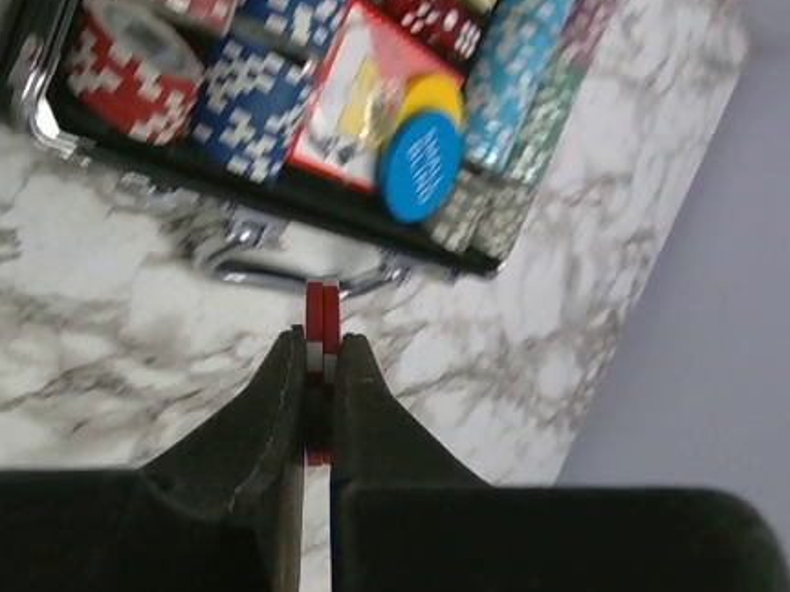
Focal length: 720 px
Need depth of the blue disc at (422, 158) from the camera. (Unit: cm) The camera is 31.4 cm from the blue disc at (422, 158).
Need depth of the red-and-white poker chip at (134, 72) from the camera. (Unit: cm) The camera is 19.6 cm from the red-and-white poker chip at (134, 72).
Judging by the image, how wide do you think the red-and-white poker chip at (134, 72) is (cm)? That'd be about 3.7 cm.
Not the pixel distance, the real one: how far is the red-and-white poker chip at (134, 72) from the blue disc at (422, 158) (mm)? Roughly 148 mm in a straight line.
